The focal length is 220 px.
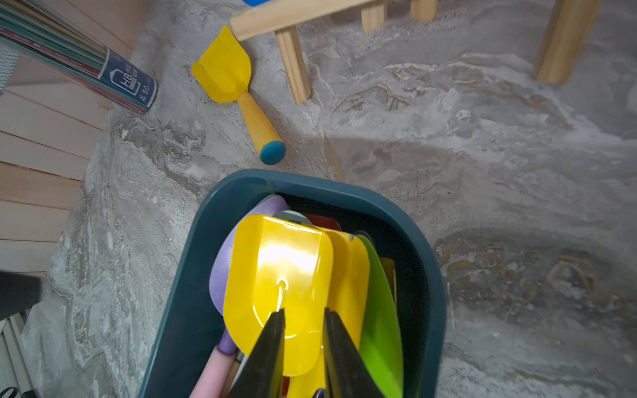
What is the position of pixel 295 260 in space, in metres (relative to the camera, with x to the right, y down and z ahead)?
(-0.006, 0.034, 0.129)

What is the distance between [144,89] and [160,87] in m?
0.025

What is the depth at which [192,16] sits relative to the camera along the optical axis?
381mm

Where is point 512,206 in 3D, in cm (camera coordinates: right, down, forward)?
(13.0, 0.6, 13.9)

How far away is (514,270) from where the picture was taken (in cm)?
13.2

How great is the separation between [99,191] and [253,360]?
0.487 meters

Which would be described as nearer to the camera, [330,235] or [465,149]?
[330,235]

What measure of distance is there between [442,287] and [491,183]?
94mm

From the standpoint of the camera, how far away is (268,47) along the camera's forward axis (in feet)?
0.900

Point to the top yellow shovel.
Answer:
(275, 275)

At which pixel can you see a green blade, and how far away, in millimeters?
(379, 310), 114 millimeters

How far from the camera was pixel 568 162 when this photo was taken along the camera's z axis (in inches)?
5.17

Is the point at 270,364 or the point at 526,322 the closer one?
the point at 270,364

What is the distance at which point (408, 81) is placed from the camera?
0.185 metres

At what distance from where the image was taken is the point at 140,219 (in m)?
0.321

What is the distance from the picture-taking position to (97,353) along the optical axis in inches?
11.83

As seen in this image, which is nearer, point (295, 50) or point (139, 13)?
point (295, 50)

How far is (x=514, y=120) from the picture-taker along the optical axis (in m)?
0.147

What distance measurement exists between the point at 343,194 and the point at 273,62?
0.214 m

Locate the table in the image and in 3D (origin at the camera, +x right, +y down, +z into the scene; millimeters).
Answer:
(482, 155), at (121, -26, 151)
